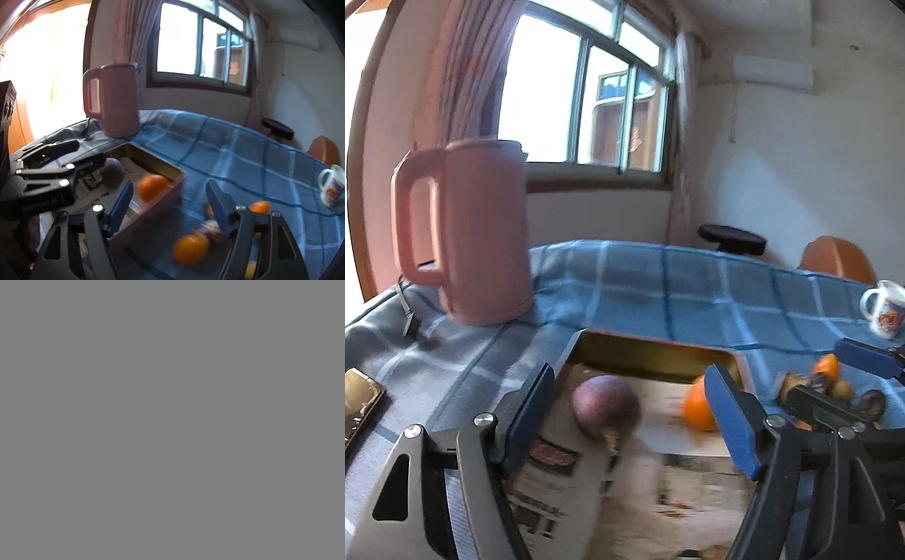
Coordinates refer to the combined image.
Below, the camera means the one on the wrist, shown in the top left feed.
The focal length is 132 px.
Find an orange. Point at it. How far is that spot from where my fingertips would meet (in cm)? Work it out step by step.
Where the fingertips would meet: pixel (169, 183), depth ≈ 12.9 cm
Orange: pixel (152, 187), depth ≈ 18.0 cm
Ahead = object depth - fingertip depth = 18.0 - 12.9 = 5.1 cm
Right of the fingertips ≈ -2.4 cm
Down from the fingertips ≈ 2.1 cm
Straight-line distance = √(ahead² + right² + down²) = √(5.1² + (-2.4)² + 2.1²) = 6.0 cm
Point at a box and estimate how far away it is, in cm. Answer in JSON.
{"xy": [170, 194], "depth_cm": 16.8}
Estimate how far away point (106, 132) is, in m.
0.388
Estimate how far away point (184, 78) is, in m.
1.258
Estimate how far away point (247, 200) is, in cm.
20.0
